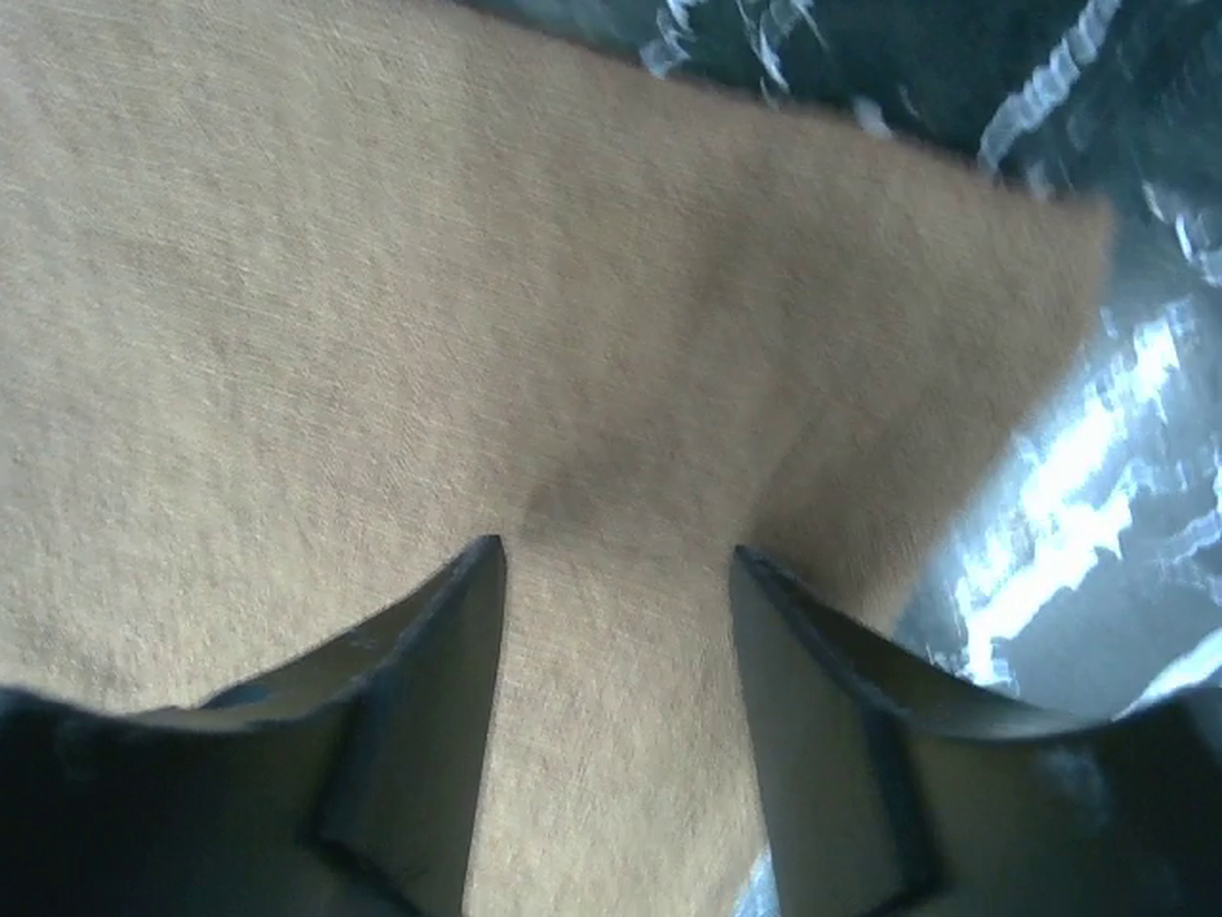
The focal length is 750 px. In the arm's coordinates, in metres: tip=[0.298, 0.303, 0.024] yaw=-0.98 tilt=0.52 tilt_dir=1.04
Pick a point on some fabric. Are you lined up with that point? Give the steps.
Fabric: at (379, 281)
Where the gripper would land: (625, 533)
Gap right in the image ≈ -0.049 m
Gap up in the image ≈ 0.052 m
Image right, in the arm's axes = (cos(yaw), sin(yaw)) = (cos(-0.98), sin(-0.98)) = (0.557, -0.830)
Image up, in the arm's axes = (-sin(yaw), cos(yaw)) = (0.830, 0.557)
Move = gap right × image right + gap up × image up = -0.049 × (0.557, -0.830) + 0.052 × (0.830, 0.557) = (0.016, 0.070) m
Target = tip + move = (0.298, 0.303) + (0.016, 0.070) = (0.314, 0.373) m
Length of the move = √(0.016² + 0.070²) = 0.072 m
Lined up (within 0.02 m)? 0.072 ≥ 0.02, so no
